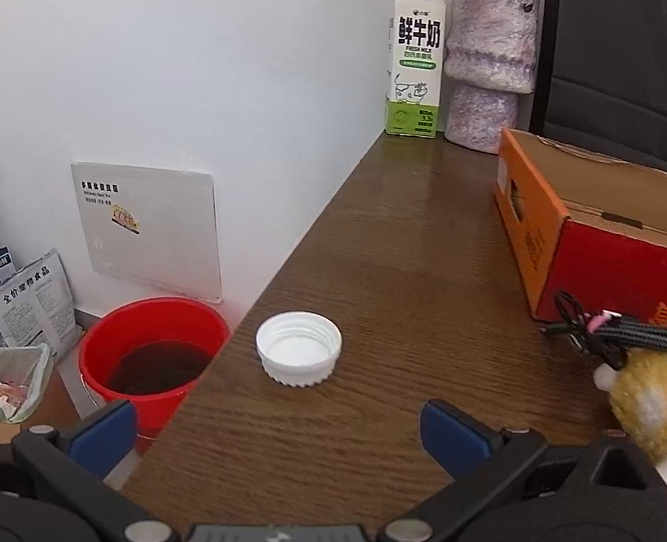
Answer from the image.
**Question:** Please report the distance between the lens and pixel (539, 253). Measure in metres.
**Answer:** About 0.269 m.

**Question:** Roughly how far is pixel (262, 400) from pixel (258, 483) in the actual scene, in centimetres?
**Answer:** Best guess: 4.6 cm.

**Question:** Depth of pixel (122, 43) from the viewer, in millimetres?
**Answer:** Approximately 766 mm.

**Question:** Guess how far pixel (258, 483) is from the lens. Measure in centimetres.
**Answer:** About 16.3 cm from the camera.

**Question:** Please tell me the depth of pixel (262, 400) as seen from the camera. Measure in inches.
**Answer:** It's roughly 8.0 in from the lens.

